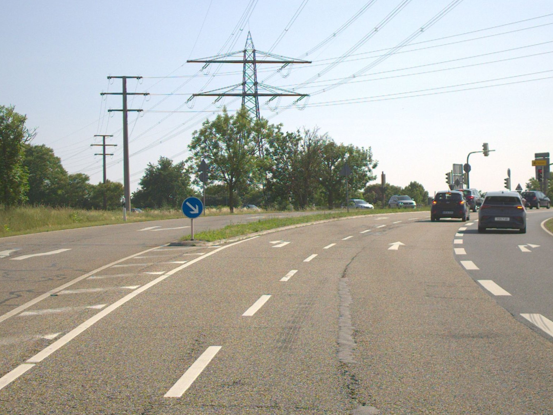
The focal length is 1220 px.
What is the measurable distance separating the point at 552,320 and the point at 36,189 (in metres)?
39.7

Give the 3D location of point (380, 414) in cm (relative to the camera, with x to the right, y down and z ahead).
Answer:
(71, 140, 839)

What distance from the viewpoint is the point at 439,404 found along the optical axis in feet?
29.0

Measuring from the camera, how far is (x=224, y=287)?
19.4 meters

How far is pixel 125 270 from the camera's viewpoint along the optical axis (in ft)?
75.7

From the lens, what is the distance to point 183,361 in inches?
430

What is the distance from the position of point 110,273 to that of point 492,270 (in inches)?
299

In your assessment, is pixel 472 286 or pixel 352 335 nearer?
pixel 352 335

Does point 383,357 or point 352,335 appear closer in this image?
point 383,357

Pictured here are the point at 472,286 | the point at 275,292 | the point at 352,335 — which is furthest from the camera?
the point at 472,286

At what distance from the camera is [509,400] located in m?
9.08

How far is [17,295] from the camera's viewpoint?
17544mm

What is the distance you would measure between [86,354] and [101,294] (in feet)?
21.2

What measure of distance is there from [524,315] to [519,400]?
6749 millimetres

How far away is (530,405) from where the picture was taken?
888 cm

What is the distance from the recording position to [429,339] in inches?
503

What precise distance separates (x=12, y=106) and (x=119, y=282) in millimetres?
32918

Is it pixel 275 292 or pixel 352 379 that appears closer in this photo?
pixel 352 379

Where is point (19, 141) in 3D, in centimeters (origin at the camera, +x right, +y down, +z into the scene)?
(-1084, -275, 5130)

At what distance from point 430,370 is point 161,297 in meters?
7.41

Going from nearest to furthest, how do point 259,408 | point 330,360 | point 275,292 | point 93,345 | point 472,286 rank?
1. point 259,408
2. point 330,360
3. point 93,345
4. point 275,292
5. point 472,286

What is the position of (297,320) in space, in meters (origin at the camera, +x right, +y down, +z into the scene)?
(0.24, 1.32, 14.42)

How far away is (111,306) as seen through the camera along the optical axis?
15909 millimetres
